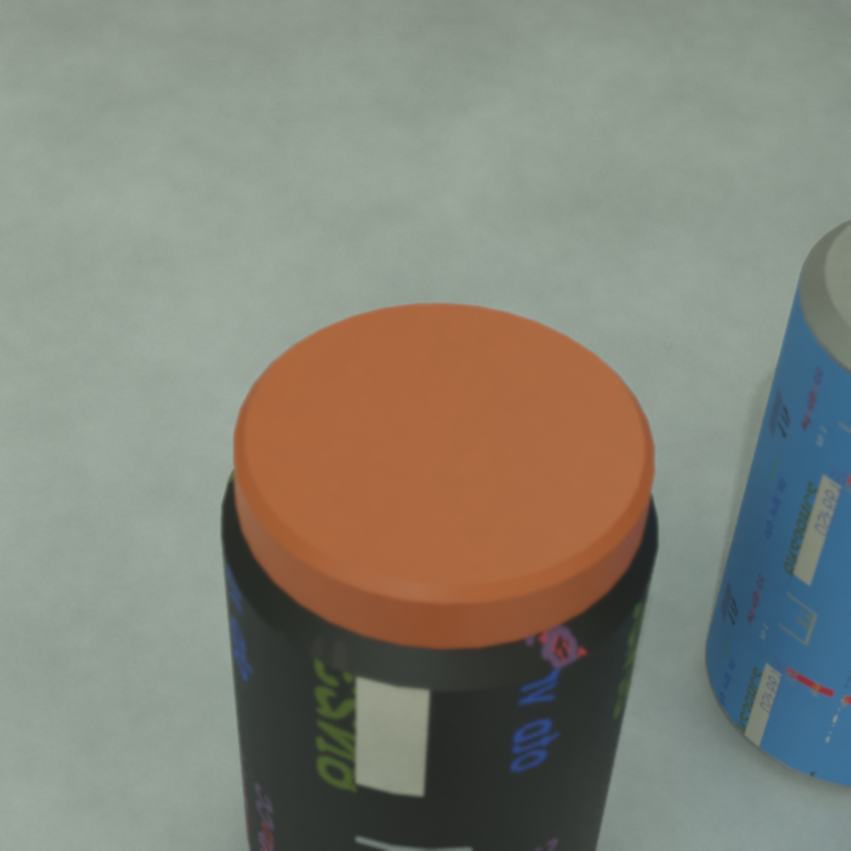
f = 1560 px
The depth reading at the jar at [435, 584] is 24 centimetres.
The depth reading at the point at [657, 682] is 38 centimetres.
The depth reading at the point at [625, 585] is 26 centimetres.
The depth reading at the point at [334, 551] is 24 centimetres.
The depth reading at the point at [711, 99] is 57 centimetres.
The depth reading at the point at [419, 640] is 24 centimetres.
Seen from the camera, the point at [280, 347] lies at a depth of 46 centimetres.
